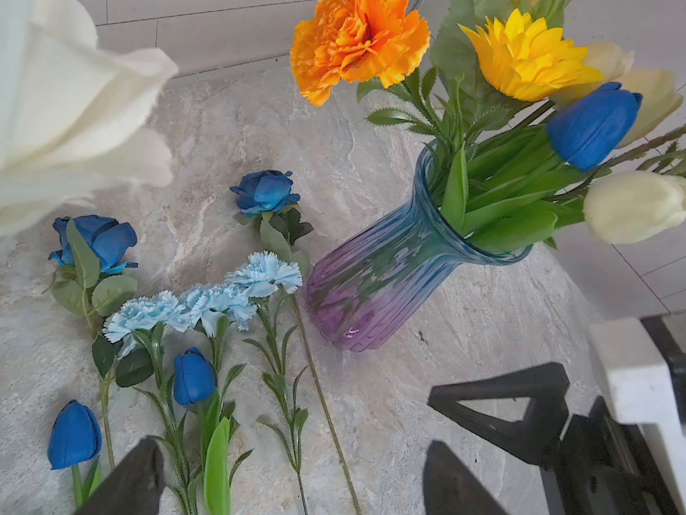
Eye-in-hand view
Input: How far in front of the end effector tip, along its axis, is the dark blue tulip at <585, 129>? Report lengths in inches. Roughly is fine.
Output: 6 inches
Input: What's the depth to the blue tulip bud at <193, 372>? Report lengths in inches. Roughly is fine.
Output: 14 inches
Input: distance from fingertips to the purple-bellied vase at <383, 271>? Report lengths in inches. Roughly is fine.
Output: 11 inches
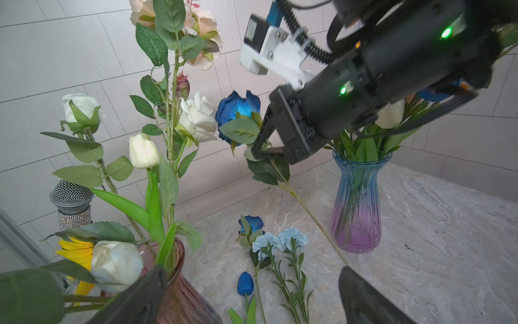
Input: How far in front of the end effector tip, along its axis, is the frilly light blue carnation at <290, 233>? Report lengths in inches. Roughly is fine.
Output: 10 inches
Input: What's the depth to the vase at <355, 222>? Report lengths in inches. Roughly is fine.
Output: 15 inches
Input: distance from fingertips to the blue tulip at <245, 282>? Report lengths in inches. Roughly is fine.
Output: 13 inches
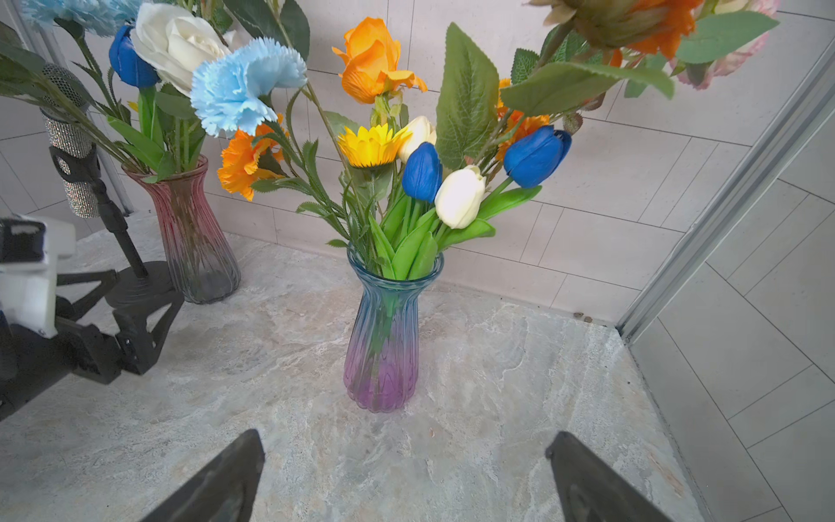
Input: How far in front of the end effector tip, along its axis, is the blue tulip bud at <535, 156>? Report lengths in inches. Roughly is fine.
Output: 6 inches
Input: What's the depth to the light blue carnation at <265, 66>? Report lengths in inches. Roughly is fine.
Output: 7 inches
